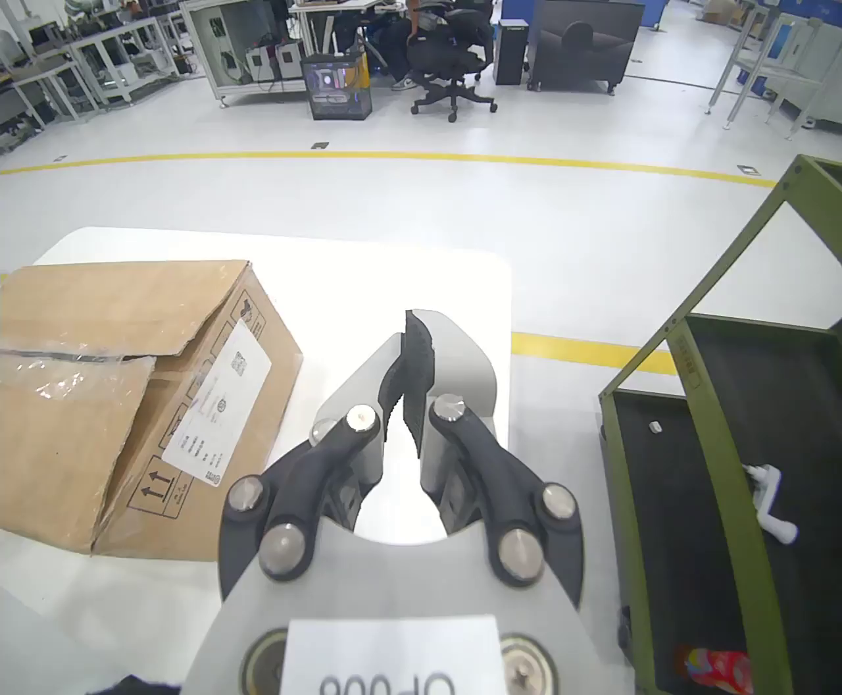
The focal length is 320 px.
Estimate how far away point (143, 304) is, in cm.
27.0
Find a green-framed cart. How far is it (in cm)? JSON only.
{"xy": [702, 578], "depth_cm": 58.1}
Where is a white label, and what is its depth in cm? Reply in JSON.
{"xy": [202, 442], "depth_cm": 25.1}
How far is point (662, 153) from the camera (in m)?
2.044
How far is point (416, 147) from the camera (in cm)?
220.4
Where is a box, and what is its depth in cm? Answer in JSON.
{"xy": [118, 360], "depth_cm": 22.9}
